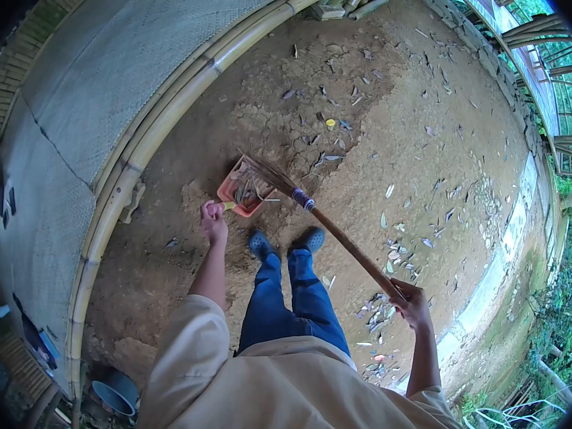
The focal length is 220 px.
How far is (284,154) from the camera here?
129.5cm

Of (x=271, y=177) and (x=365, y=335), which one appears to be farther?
(x=365, y=335)

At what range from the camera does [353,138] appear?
1.29m

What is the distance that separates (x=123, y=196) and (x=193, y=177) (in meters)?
0.60

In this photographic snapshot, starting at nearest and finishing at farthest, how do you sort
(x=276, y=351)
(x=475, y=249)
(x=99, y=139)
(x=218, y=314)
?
1. (x=218, y=314)
2. (x=276, y=351)
3. (x=99, y=139)
4. (x=475, y=249)

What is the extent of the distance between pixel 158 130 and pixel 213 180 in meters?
0.63

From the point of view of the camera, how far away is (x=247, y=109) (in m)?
1.20

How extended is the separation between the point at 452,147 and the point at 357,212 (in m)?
1.11

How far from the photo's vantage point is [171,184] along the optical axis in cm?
118.9

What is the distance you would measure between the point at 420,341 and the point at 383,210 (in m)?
1.10

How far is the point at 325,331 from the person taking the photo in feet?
1.78

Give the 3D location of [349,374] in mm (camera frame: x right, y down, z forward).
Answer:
(116, 292, 312)

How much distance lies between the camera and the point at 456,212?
57.68 inches

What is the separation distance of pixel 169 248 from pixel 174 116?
36.28 inches

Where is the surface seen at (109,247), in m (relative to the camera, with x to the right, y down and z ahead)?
(-1.211, 0.217, 1.139)

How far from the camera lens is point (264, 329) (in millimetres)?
555

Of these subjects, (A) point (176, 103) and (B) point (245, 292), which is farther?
(B) point (245, 292)

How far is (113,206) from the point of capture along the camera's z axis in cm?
61.5

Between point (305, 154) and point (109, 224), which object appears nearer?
point (109, 224)

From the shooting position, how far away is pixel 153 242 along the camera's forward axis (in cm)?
121.8

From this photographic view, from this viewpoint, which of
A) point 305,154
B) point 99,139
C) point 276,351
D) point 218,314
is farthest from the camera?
point 305,154

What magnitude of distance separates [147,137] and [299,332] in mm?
764

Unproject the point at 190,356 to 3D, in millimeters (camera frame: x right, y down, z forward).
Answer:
(-133, 193, 235)
